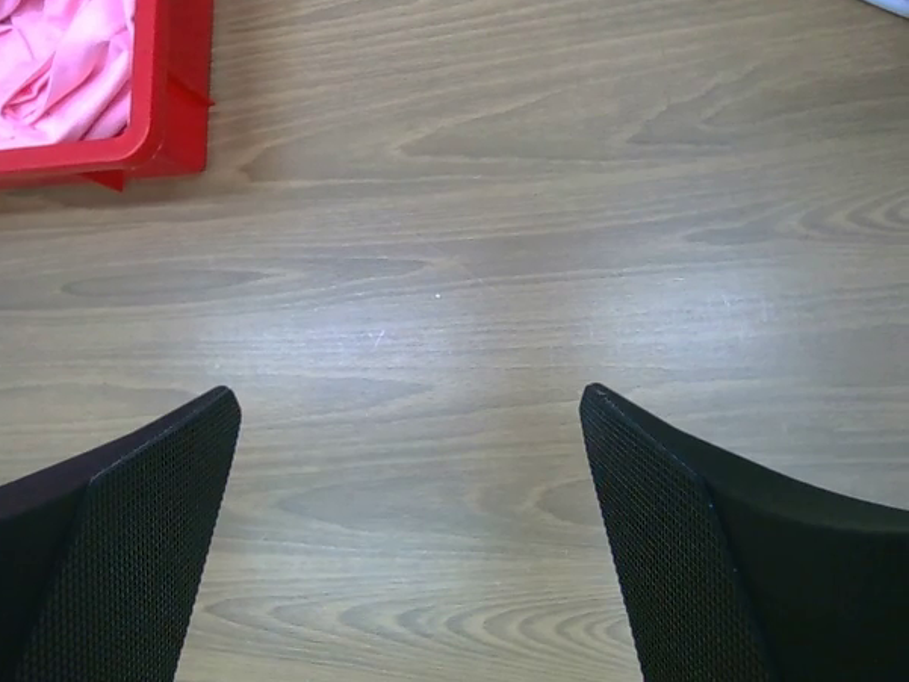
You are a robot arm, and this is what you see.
Does the pink cloth at (37, 27) appear somewhere other than left of the photo's centre? Answer: no
After a horizontal flip (left swapped with right), which half of the image would the part of the red tray at (161, 141) be in, left or right? Answer: right
